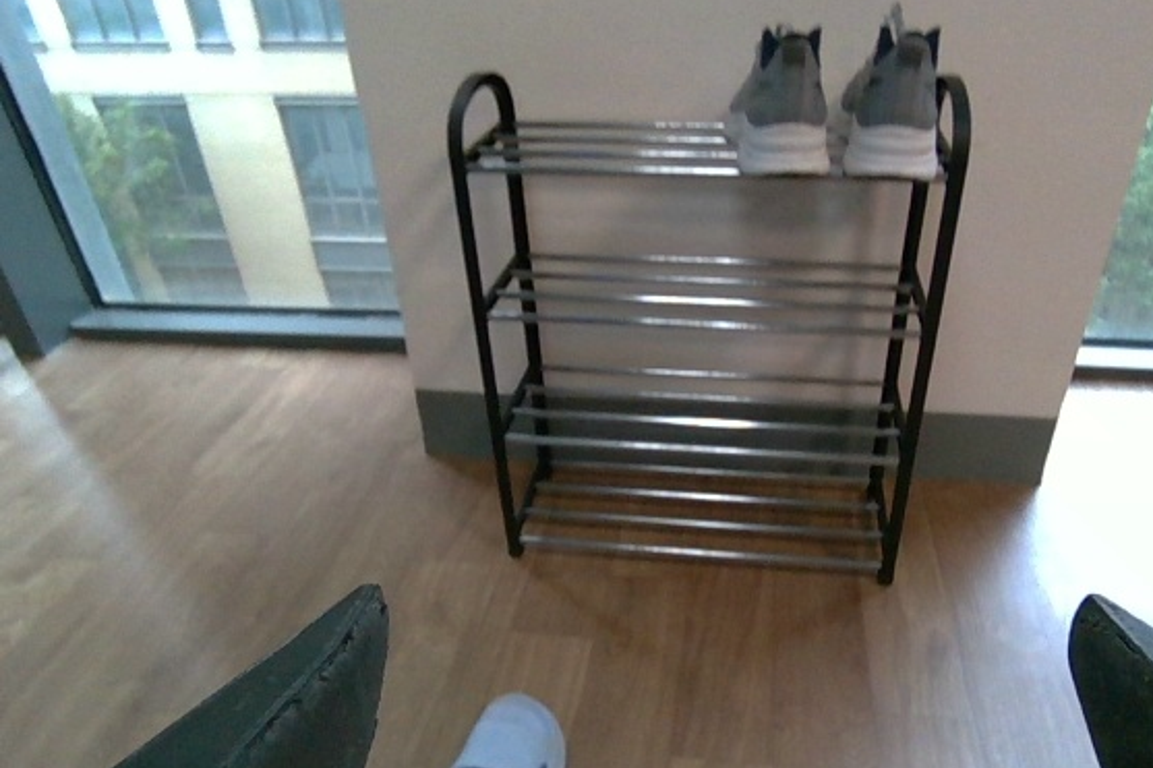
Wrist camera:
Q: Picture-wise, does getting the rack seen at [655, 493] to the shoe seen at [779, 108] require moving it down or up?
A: up
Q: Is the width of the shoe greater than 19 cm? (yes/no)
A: No
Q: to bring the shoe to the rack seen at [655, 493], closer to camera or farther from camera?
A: farther
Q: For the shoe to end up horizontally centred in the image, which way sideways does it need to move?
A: left
